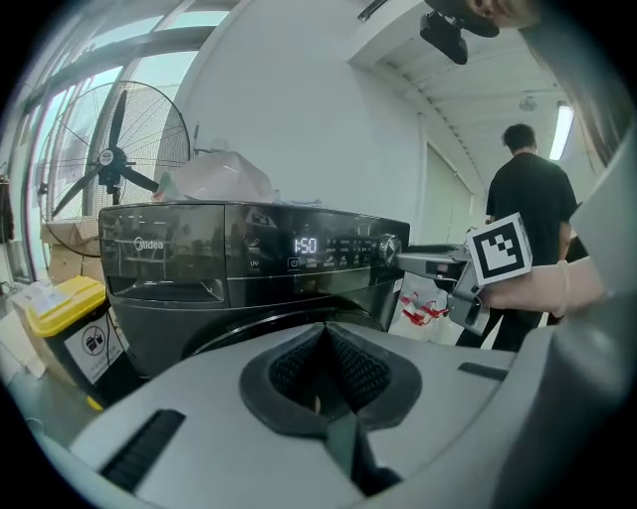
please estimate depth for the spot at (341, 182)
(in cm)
103.1
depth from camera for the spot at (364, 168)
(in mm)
1091
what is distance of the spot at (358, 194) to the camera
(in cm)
112.4
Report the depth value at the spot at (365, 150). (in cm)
105.5
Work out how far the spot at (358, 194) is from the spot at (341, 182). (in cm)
18.1
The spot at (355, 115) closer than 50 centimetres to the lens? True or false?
false
